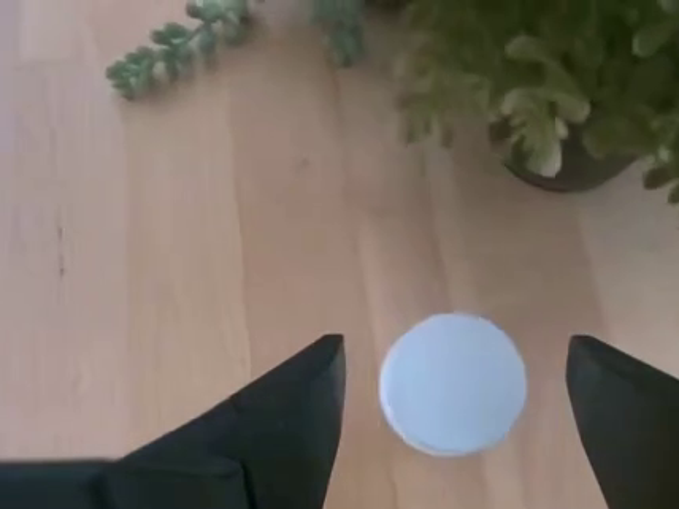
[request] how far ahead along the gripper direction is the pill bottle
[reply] Still 1.8 cm.
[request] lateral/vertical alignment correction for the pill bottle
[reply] You'd go 0.2 cm right and 1.3 cm down.
